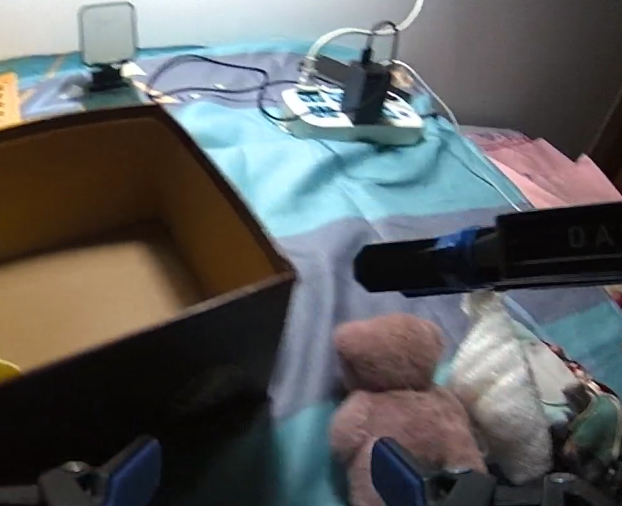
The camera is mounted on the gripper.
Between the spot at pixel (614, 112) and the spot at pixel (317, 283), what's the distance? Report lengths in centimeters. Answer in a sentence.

A straight line from the spot at pixel (614, 112) to the spot at pixel (317, 283) would be 140.7 cm long.

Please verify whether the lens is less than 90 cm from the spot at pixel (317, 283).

yes

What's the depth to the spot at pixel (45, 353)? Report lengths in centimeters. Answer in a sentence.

Looking through the camera, the spot at pixel (45, 353) is about 28.5 cm away.

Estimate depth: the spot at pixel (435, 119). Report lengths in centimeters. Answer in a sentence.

The distance between the lens and the spot at pixel (435, 119) is 66.9 cm.

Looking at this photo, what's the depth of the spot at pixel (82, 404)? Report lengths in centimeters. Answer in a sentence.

From the viewpoint of this photo, the spot at pixel (82, 404) is 19.1 cm away.

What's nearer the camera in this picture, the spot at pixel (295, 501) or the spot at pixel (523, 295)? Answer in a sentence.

Comparing how far the spot at pixel (295, 501) and the spot at pixel (523, 295) are from the camera, the nearer is the spot at pixel (295, 501).

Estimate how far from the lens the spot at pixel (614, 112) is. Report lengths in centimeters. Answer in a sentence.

In this image, the depth of the spot at pixel (614, 112) is roughly 127.1 cm.

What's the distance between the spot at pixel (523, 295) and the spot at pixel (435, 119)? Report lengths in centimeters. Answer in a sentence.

The Euclidean distance from the spot at pixel (523, 295) to the spot at pixel (435, 119) measures 33.3 cm.

